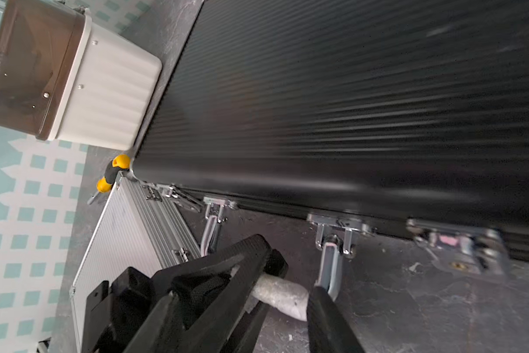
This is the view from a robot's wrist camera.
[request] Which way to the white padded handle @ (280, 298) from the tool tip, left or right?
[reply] right
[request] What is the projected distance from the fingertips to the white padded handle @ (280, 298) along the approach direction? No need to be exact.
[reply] about 4 cm
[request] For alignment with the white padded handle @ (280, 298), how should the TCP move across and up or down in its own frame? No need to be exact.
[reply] 2 cm right; 4 cm down
